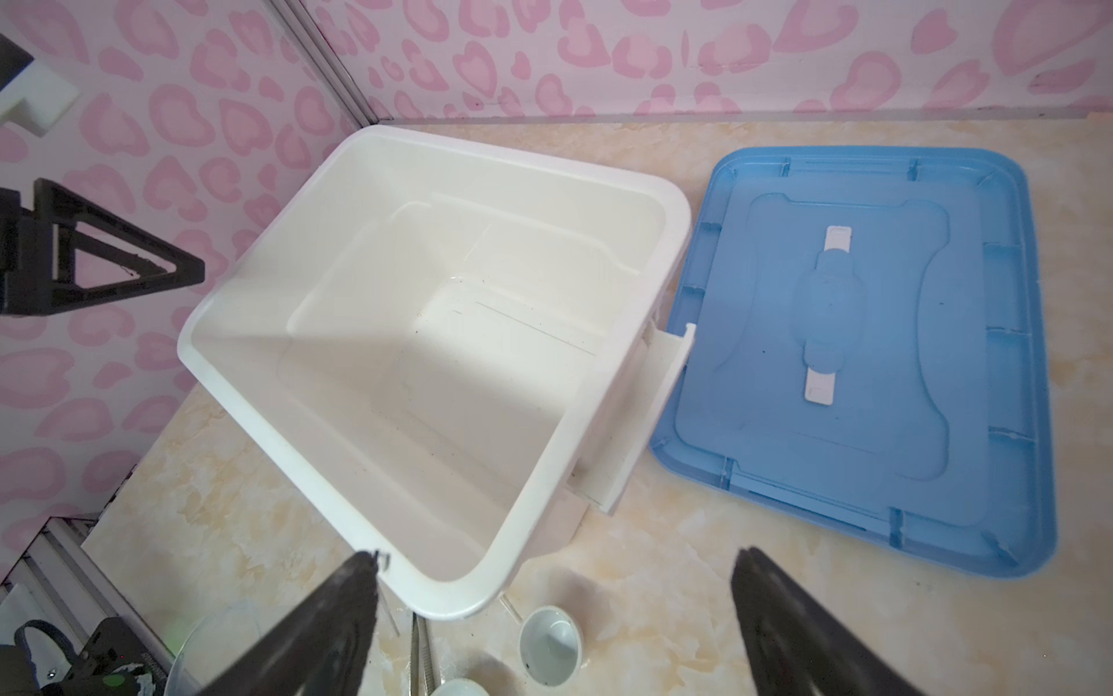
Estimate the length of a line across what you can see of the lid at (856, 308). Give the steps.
Actual span ~ 33.6 cm
Opposite edges: (852, 534), (859, 147)
Span in pixels = sqrt((859 - 852)**2 + (534 - 147)**2) = 387 px
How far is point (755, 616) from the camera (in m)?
0.084
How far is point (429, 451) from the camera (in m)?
0.383
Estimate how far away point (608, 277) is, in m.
0.303
